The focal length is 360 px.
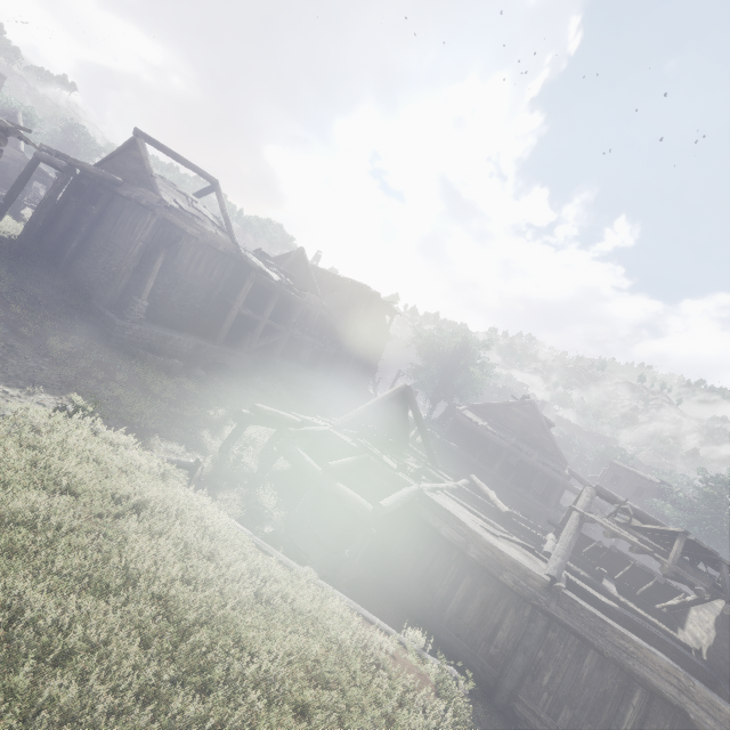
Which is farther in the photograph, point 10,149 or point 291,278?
point 10,149

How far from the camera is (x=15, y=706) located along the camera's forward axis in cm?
254

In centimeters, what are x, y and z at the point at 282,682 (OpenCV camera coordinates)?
(-84, 323, 371)

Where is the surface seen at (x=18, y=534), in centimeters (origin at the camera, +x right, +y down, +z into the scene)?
(-334, 164, 352)

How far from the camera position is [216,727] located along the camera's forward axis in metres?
3.04

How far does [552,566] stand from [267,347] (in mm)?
22517

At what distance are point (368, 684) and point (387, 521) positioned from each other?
8.61 meters

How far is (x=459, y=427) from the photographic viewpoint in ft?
102

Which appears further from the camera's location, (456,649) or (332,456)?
(332,456)

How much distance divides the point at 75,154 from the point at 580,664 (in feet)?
257

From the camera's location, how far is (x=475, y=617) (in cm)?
1089

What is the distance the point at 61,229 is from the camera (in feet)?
68.4

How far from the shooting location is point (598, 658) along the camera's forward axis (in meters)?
9.44

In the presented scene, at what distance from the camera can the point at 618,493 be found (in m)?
31.8

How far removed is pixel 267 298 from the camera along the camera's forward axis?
25.8m

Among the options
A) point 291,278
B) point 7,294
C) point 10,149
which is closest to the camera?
point 7,294

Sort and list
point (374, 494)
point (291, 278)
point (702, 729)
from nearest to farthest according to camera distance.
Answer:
point (702, 729)
point (374, 494)
point (291, 278)

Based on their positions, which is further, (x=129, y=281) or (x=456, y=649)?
(x=129, y=281)

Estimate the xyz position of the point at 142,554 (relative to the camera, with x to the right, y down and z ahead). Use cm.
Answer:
(-246, 209, 402)

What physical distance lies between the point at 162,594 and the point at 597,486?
51.1 feet

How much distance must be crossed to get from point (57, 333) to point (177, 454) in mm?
7539

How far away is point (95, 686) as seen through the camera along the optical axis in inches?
114

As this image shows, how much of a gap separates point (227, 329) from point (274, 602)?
18.9m
